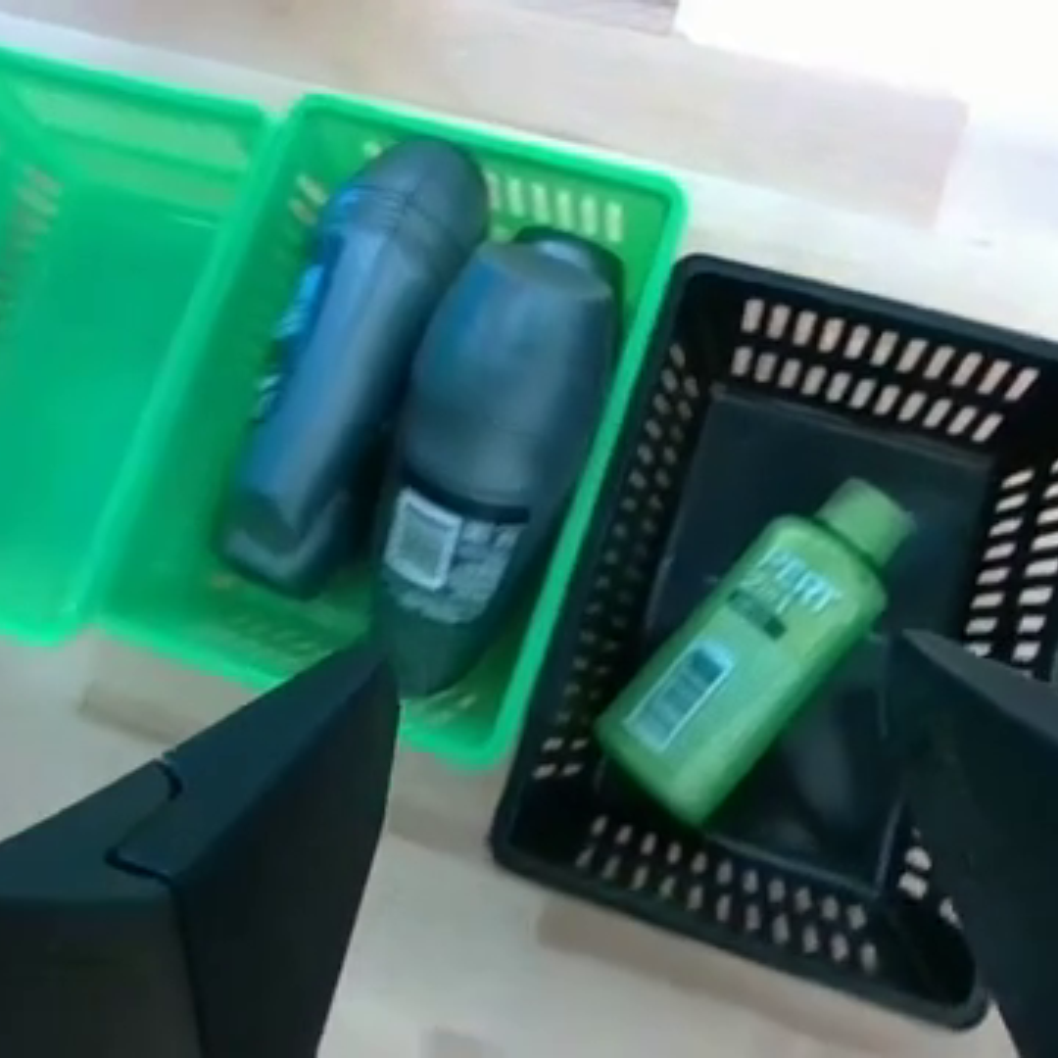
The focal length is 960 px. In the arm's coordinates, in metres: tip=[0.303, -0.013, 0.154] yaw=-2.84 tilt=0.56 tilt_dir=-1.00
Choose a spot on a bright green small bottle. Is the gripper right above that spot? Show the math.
Bright green small bottle: pixel (750, 653)
Going straight down, the gripper lands at: (704, 693)
Offset right in the picture ≈ 0.012 m
Offset up in the picture ≈ 0.010 m
Picture right, in the arm's axes = (cos(yaw), sin(yaw)) = (cos(-2.84), sin(-2.84)) = (-0.955, -0.297)
Picture up, in the arm's axes = (-sin(yaw), cos(yaw)) = (0.297, -0.955)
Move = offset right × picture right + offset up × picture up = 0.012 × (-0.955, -0.297) + 0.010 × (0.297, -0.955) = (-0.008, -0.013) m
Target = tip + move = (0.303, -0.013) + (-0.008, -0.013) = (0.295, -0.026) m
Distance to move = √((-0.008)² + (-0.013)²) = 0.015 m
Lined up (within 0.02 m)? 0.015 < 0.02, so yes
